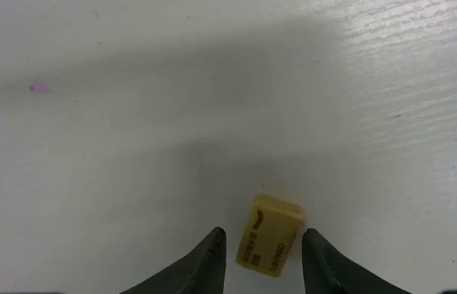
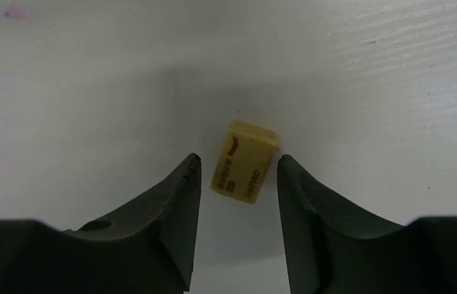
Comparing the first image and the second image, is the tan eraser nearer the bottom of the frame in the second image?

No

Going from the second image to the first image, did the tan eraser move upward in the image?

No

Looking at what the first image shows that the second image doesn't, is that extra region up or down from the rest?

Up

